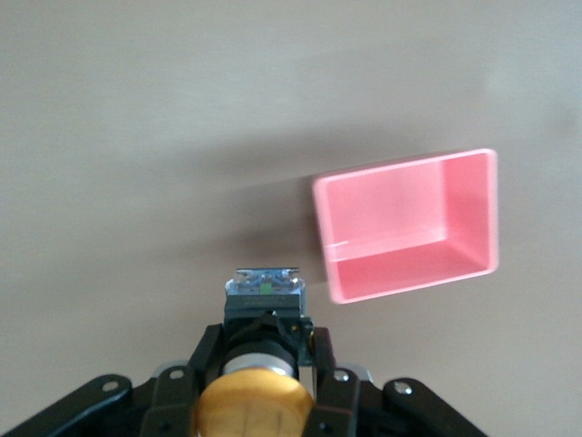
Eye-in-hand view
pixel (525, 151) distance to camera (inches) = 14.2
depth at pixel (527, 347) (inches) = 16.5
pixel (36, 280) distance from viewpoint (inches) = 13.5
